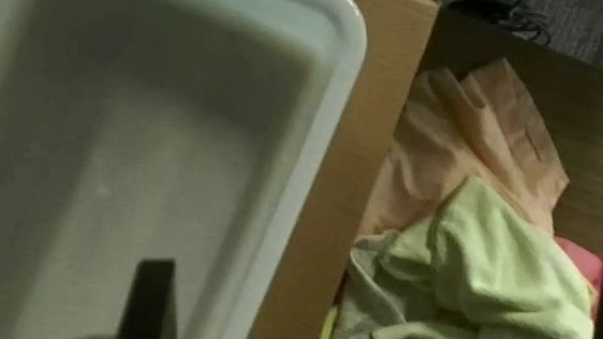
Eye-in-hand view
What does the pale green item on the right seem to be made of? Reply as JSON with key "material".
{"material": "fabric"}
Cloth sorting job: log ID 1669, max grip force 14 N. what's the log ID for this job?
The log ID is 1669.
Camera distance of the spot seen at column 350, row 149 in centimetres? Leave out the unit.
57.0
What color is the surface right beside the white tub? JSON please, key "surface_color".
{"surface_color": "brown"}
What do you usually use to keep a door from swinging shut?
A doorstop
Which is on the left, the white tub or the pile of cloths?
The white tub is to the left of the pile of cloths.
